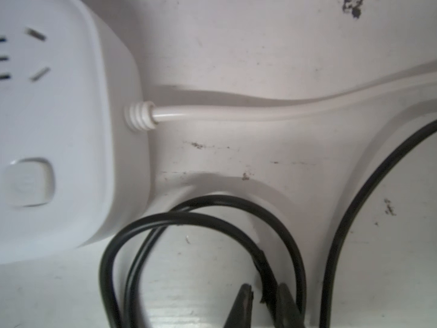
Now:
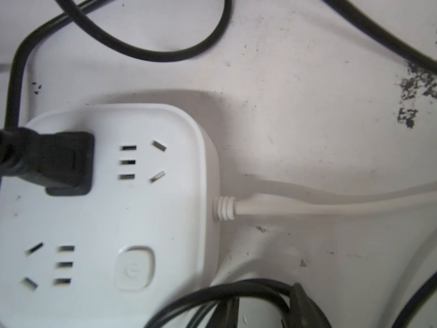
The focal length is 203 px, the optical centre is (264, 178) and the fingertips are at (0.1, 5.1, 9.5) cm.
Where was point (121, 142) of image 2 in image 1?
out of view
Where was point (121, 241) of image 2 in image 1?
[6, 153]
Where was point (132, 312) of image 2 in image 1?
[34, 232]
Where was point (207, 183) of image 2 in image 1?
[108, 81]
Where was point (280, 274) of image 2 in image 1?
[221, 190]
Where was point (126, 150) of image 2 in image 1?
out of view
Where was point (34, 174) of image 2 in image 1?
out of view
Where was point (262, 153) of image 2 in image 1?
[190, 59]
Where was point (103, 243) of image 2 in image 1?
out of view
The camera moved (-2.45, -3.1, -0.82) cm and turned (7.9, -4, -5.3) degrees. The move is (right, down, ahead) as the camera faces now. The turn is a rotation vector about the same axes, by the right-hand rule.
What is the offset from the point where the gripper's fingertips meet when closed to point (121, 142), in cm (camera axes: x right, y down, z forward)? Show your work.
In image 1: out of view, so can't triangulate
Depth by eye ≈ 9.5 cm
Right of the camera = (x - centre x) * depth / focal length = (121 - 264) * 9.5 / 203 = -6.7 cm
Down from the camera = (y - centre y) * depth / focal length = (142 - 178) * 9.5 / 203 = -1.7 cm
Offset = (right, down, depth) - fingertips = (-6.7, -1.7, 9.5) - (0.1, 5.1, 9.5) = (-6.8, -6.8, 0.0) cm
Would the fingertips close on that exact spot? no
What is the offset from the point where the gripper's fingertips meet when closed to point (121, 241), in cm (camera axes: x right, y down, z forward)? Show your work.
In image 1: (6, 153)
Lens distortion: small
With the camera's turn undone = (6, 153) rotated by (-7.9, 4, 5.3) degrees = (45, 161)
Shift in y = 161 - 241 = -80 px
Pixels from centre = 161 - 178 = -17 px
Depth = (focal length * move down - pixels from centre * move ahead) / shift = (203 * (-3.1) - (-17) * (-0.82)) / (-80) = (-629.3 - 13.94) / (-80) = -643.24 / (-80) = 8.0 cm
Right of the camera ≈ -5.7 cm
Down from the camera ≈ 2.3 cm
Offset = (right, down, depth) - fingertips = (-5.7, 2.3, 8.0) - (0.1, 5.1, 9.5) = (-5.8, -2.8, -1.5) cm
Would the fingertips close on that exact spot? no
